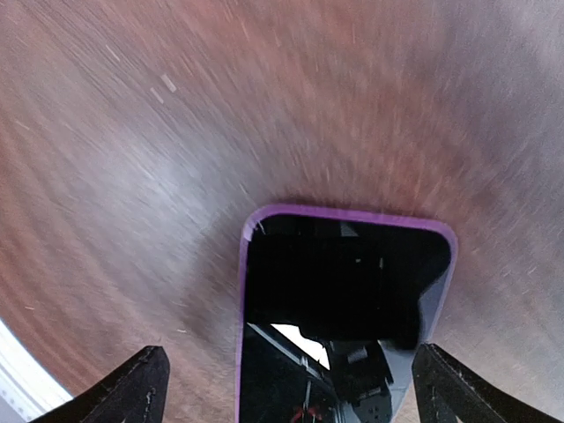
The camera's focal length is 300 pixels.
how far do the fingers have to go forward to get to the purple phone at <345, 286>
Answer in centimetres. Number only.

2.0

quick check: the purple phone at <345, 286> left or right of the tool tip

right

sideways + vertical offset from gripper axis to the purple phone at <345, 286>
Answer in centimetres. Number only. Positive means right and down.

[1.9, -2.1]

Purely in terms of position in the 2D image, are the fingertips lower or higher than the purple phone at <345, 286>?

lower

